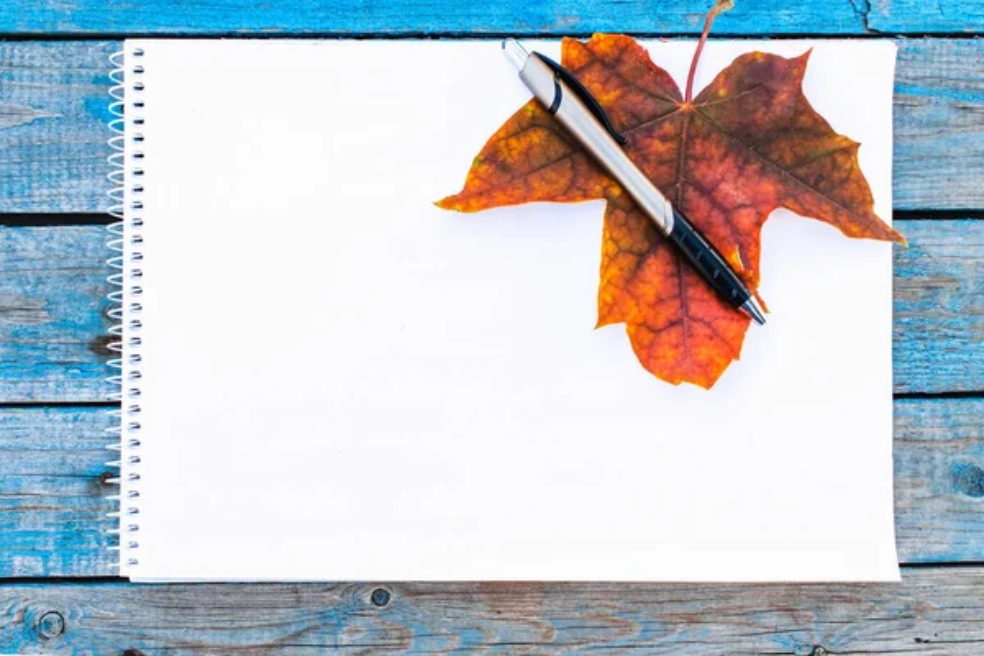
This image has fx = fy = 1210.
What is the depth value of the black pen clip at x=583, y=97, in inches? 17.9 in.
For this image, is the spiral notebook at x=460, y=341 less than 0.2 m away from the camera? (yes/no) No.
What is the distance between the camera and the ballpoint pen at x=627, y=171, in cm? 45.2 cm.
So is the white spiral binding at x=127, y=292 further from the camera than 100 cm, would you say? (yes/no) No.
